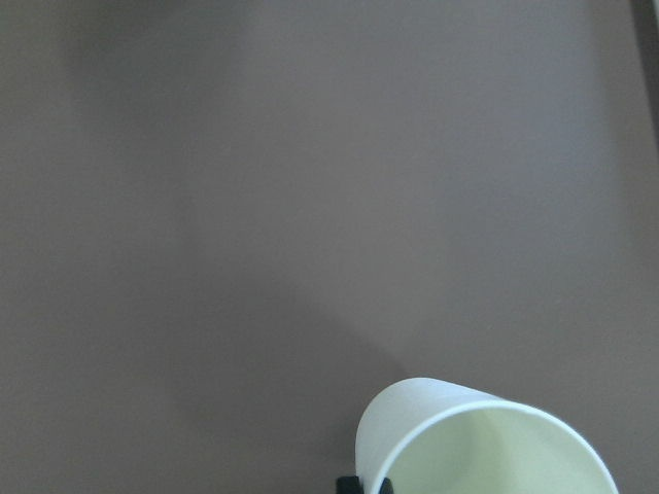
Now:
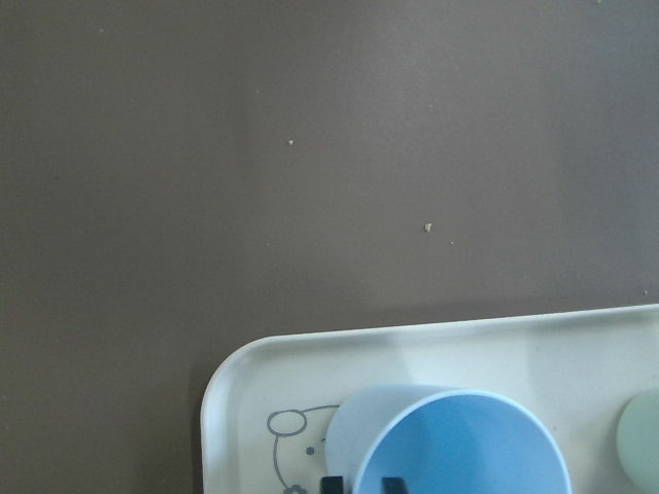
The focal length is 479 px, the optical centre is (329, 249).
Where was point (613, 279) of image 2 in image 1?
out of view
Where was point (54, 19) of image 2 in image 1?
out of view
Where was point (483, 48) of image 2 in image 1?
out of view
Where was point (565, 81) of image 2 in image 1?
out of view
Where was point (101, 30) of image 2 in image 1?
out of view
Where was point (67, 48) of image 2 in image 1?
out of view
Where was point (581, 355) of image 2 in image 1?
out of view
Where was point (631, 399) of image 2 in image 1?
out of view
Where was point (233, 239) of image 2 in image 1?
out of view
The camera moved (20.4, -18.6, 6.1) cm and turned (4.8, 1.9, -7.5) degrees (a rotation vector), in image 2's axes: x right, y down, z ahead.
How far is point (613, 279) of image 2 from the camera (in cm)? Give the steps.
In image 1: out of view, so can't triangulate
Estimated depth ≈ 26.5 cm
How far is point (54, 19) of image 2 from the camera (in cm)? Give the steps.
In image 1: out of view, so can't triangulate
Estimated depth ≈ 22.8 cm
